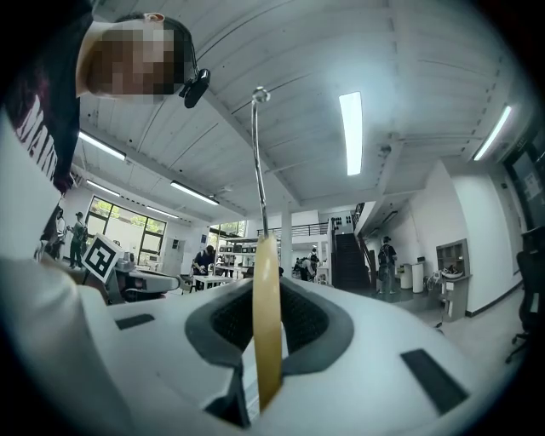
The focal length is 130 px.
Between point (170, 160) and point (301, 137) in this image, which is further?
point (170, 160)

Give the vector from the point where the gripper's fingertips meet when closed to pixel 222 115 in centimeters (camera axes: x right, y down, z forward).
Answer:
(-54.4, -115.0, 102.9)

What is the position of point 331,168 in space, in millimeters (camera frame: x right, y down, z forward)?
(1055, -866, 2127)

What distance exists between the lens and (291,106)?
3.890 feet

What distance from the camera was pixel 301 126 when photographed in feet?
4.672

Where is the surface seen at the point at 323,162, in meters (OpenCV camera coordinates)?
(0.844, -0.913, 2.004)

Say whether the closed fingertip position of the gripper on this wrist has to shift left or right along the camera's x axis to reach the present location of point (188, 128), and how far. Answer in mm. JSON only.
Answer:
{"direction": "left", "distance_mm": 1157}

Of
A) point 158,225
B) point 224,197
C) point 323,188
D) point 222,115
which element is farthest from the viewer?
point 158,225

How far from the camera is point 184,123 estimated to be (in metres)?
1.298

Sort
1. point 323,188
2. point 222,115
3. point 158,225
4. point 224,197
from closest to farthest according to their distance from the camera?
1. point 222,115
2. point 323,188
3. point 224,197
4. point 158,225

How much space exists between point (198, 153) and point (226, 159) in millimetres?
476

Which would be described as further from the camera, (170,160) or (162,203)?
(162,203)

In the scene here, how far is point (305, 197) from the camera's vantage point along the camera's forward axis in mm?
3255

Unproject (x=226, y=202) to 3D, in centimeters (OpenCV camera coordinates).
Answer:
(-134.1, -39.3, 351.3)

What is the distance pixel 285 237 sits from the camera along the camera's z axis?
3.253m

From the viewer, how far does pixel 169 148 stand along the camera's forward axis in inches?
65.13

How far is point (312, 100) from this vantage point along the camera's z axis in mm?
1080

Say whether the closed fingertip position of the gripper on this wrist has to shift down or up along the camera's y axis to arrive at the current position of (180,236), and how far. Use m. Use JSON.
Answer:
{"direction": "down", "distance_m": 0.894}

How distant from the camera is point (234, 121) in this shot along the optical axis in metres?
1.309

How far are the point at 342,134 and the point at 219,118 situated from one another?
157.2 centimetres

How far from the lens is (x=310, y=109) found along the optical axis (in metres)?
1.194

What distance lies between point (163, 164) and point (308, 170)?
2862 millimetres

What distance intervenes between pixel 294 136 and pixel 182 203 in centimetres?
392.4

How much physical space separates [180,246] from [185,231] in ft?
2.589

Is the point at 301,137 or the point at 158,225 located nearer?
the point at 301,137

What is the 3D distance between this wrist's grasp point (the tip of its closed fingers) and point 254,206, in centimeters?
380.5

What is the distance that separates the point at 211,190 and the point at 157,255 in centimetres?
402.2
